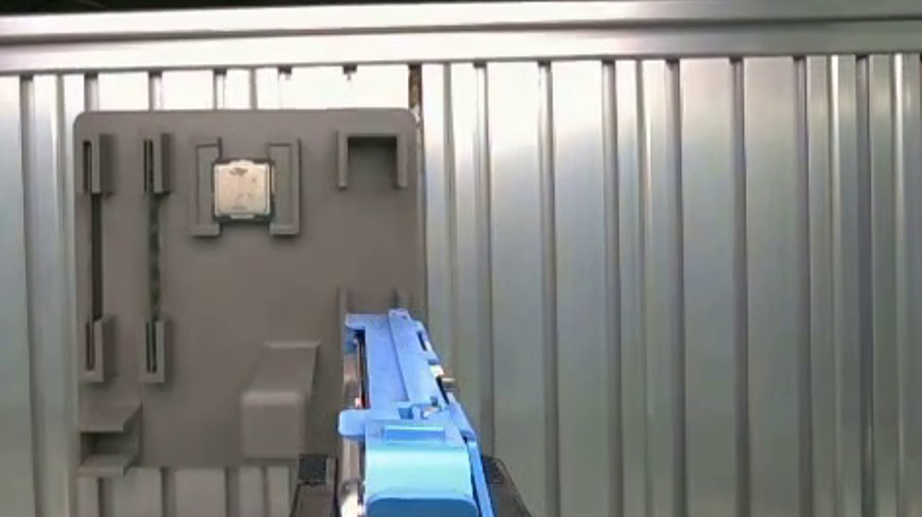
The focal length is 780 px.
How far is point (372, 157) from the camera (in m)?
0.469
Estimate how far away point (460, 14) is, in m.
0.475
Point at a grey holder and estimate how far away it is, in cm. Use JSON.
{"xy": [233, 231], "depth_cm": 46.7}
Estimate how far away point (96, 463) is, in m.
0.439
